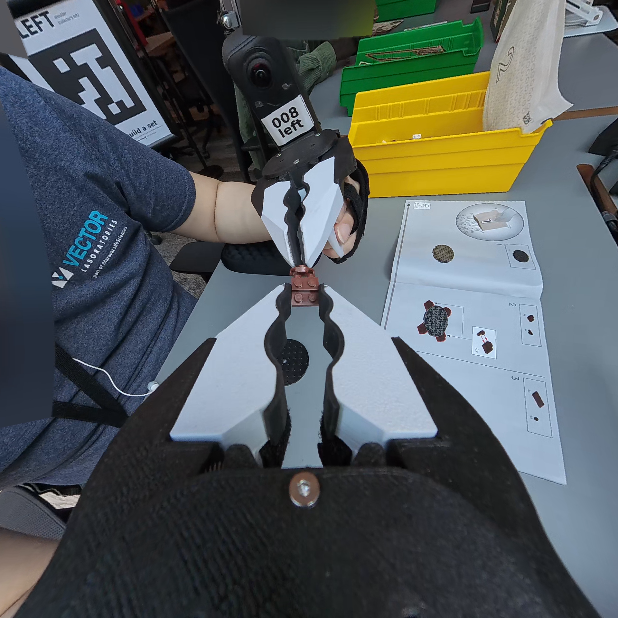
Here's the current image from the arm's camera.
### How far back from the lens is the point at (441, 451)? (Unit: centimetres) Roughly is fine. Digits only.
6

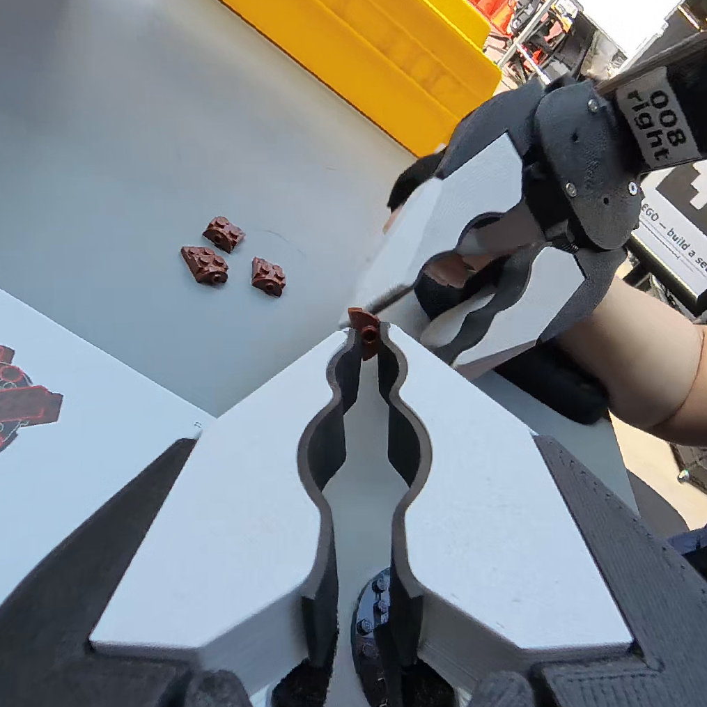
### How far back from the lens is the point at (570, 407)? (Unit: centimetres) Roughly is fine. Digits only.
39

